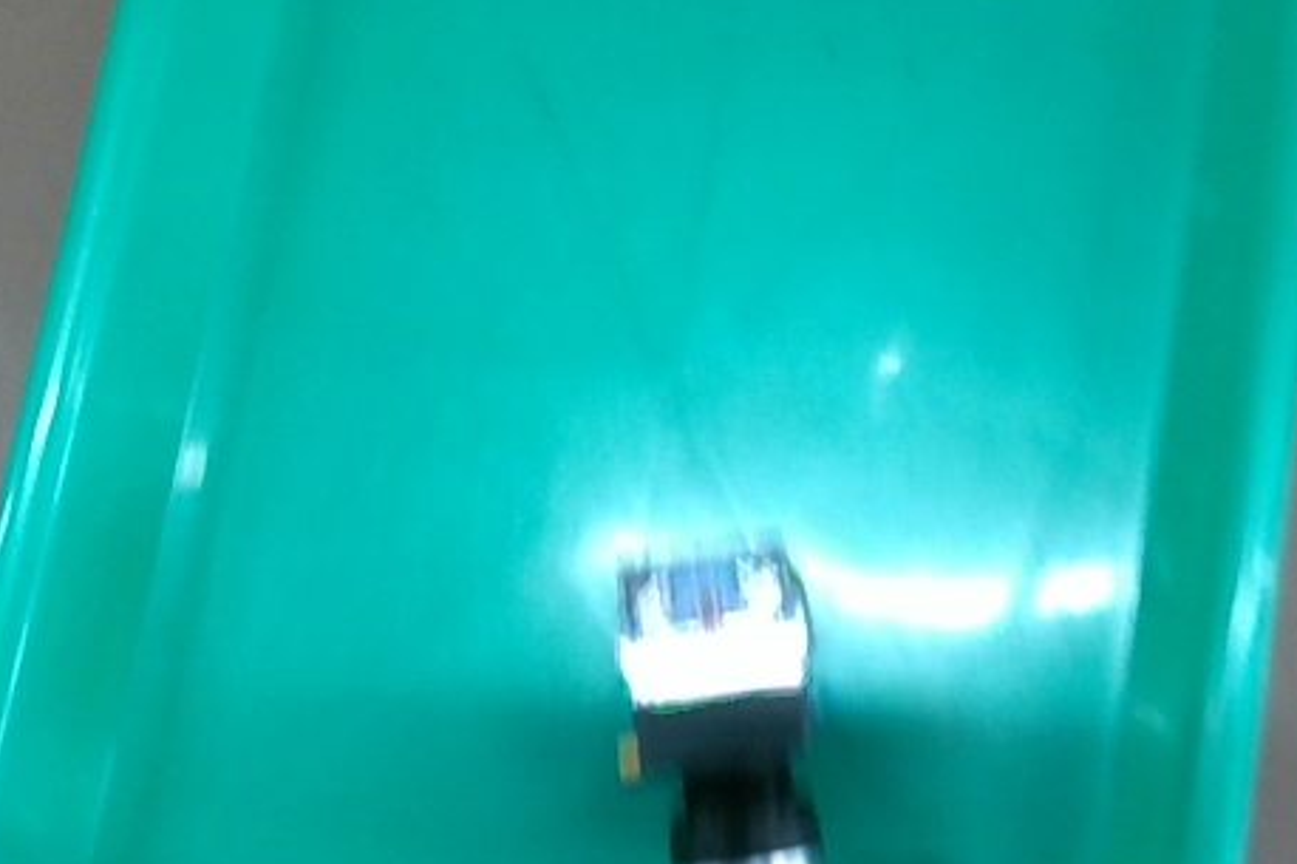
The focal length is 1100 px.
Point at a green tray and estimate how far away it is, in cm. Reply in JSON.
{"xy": [553, 213], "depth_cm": 24.7}
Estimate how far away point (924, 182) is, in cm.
24.6
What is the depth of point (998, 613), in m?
0.235
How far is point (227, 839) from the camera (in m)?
0.233
